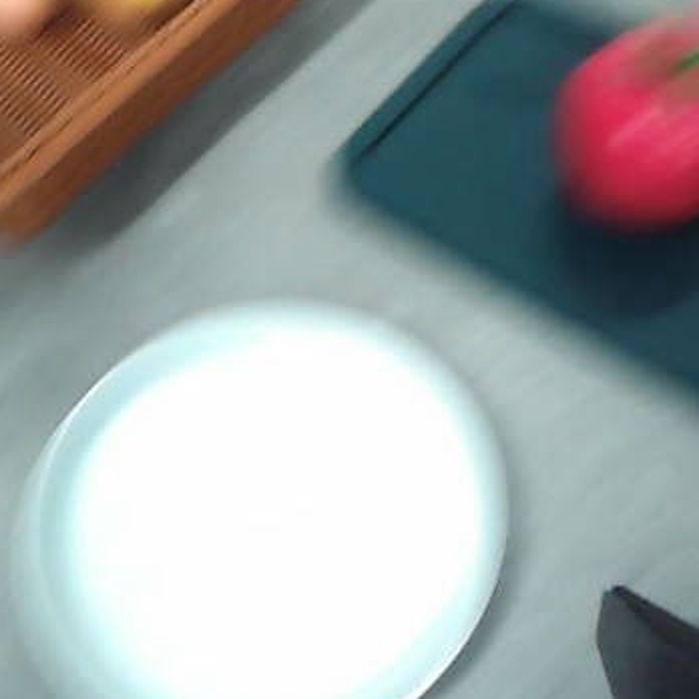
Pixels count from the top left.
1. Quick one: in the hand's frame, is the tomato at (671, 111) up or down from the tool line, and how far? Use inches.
It's 2.0in up in the gripper's frame.
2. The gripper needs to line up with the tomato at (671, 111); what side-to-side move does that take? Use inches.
6.0in to the right, roughly.
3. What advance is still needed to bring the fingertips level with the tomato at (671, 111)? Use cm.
Looks like 25.3cm.
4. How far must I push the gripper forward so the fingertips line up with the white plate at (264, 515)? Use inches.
Something like 8.7in.
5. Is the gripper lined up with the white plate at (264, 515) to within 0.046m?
No.
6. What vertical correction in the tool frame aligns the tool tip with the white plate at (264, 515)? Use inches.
Go 4.1in down.
